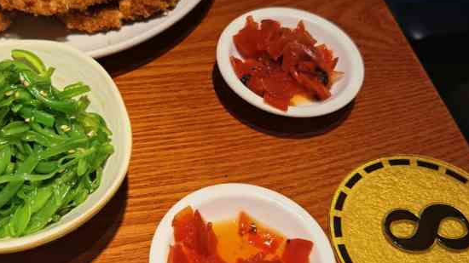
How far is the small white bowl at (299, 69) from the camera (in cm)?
38.1
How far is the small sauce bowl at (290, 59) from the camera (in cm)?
38.1
